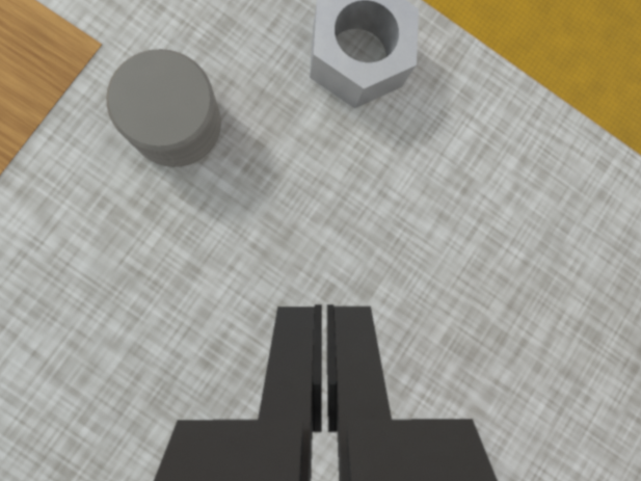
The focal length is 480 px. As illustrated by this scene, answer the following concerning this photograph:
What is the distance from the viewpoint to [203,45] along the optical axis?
0.159 metres

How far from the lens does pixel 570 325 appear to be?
0.163 meters

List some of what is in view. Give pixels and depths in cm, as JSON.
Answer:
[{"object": "nut", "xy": [375, 20], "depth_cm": 15.7}, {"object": "cylinder", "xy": [164, 107], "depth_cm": 13.5}]

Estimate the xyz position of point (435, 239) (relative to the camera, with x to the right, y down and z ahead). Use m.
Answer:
(0.039, 0.000, 0.161)

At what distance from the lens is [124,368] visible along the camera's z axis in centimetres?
14.8

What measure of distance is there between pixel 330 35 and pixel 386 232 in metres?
0.064

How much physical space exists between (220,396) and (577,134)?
151 mm

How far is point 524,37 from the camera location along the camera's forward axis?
1.139 meters

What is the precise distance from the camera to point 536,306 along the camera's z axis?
0.532ft

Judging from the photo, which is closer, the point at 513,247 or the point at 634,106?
the point at 513,247

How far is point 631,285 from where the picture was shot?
0.166 meters

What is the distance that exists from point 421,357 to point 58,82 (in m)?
0.147

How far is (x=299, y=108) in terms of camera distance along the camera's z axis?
16.1 cm

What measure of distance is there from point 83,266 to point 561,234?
159mm

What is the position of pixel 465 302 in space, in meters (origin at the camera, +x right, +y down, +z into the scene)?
(0.049, 0.021, 0.160)

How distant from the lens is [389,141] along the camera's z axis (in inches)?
6.40
